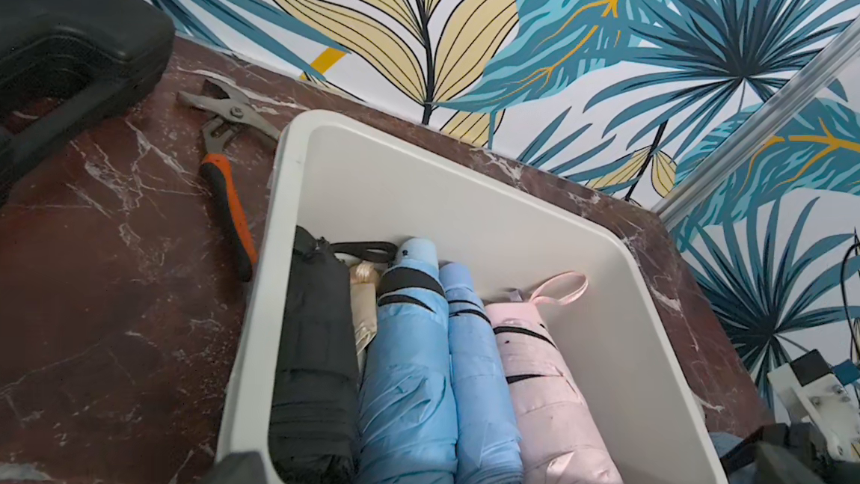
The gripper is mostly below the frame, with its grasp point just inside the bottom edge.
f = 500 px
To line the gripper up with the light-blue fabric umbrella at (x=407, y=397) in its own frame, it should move 5.4cm left and 13.9cm down.
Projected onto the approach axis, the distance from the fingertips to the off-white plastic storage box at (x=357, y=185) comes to 23.8cm.
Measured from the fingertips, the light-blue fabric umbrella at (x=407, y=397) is 20.4cm away.
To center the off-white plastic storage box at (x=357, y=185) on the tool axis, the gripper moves 9.7cm left and 6.4cm down.
